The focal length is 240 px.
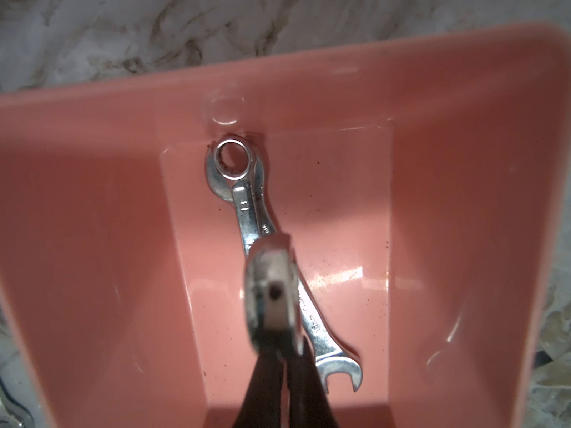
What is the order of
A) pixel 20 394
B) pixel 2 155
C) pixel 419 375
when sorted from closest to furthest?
pixel 2 155 → pixel 419 375 → pixel 20 394

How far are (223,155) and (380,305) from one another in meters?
0.129

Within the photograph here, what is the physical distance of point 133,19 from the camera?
0.422ft

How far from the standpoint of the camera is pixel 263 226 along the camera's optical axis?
0.460 feet

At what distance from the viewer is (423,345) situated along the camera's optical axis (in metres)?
0.118

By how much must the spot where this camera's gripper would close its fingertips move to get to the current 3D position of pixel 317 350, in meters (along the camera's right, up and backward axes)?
(0.021, -0.034, -0.064)

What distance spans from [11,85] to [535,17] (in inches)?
11.24

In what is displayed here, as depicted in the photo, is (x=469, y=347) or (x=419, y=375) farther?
(x=419, y=375)

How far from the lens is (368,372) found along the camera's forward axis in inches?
6.51

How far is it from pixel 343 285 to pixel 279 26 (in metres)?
0.142

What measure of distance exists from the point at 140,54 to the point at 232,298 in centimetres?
14.4

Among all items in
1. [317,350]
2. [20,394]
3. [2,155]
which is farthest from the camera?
[20,394]

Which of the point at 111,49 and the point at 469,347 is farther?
the point at 111,49

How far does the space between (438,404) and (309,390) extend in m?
0.083

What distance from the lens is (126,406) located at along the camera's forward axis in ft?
0.368

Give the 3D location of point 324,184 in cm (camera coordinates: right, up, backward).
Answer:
(2.2, 1.6, -13.8)

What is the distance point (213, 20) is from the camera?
12.6 cm

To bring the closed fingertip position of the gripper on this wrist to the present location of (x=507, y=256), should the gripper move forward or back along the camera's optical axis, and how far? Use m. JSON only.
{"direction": "back", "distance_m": 0.028}

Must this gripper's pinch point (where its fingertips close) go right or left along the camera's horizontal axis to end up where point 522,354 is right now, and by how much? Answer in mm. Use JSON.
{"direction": "right", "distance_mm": 65}

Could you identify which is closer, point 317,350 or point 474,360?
point 474,360

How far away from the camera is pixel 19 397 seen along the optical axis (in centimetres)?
20.4

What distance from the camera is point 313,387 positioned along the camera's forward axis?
0.068 metres

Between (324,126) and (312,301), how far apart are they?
3.86 inches

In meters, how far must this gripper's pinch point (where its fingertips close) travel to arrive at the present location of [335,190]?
0.081

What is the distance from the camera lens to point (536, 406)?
0.551ft

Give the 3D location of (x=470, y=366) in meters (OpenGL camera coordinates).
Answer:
(0.067, -0.051, -0.086)

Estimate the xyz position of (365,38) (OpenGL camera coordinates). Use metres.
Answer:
(0.041, 0.085, -0.124)
